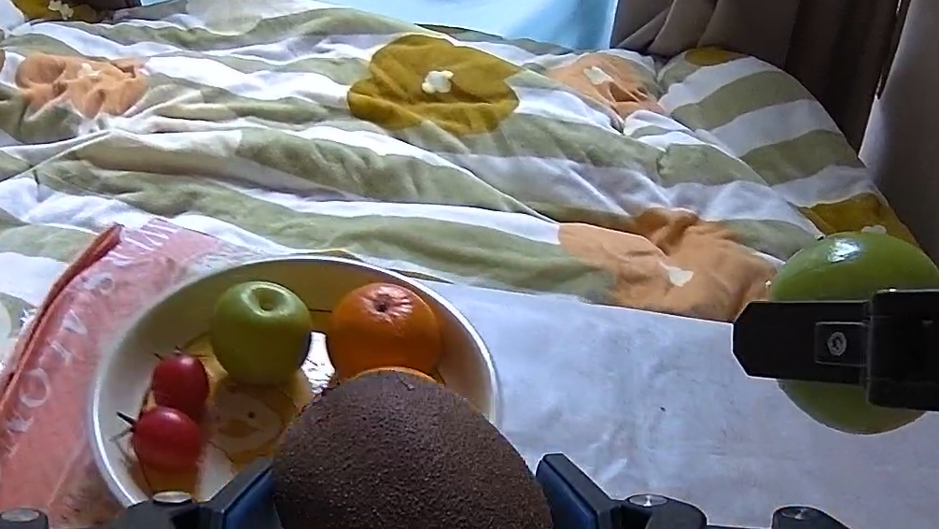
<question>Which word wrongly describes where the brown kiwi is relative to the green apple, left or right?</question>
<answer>left</answer>
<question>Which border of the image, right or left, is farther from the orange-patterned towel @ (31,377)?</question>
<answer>right</answer>
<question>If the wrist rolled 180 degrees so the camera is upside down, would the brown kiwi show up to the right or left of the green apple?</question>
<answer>left</answer>
